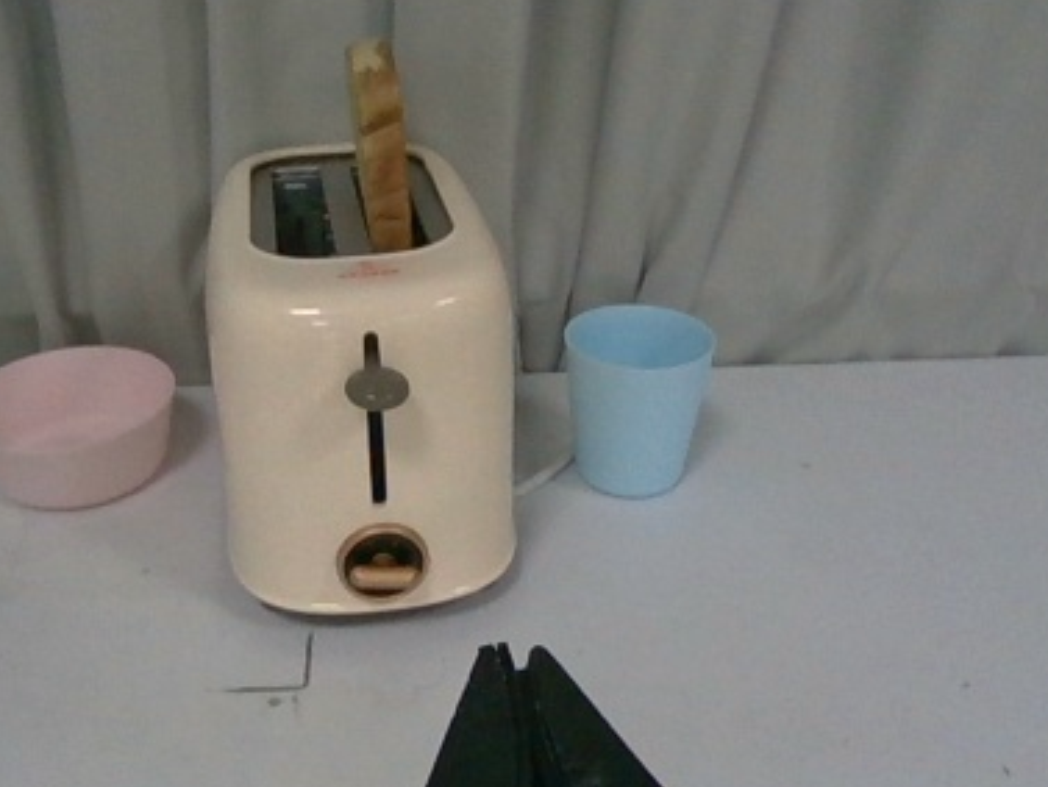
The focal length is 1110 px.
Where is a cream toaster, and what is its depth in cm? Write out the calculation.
Location: (362, 365)
Edges: (216, 391), (512, 364)
Span in the image = sqrt((512 - 216)^2 + (391 - 364)^2) = 297 px
Physical span: about 12.5 cm
Depth = focal length * physical span / span in the image = 1110 * 12.5 / 297 = 46.7 cm
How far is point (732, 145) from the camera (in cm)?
60.3
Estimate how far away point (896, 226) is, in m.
0.64
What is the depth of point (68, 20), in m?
0.56
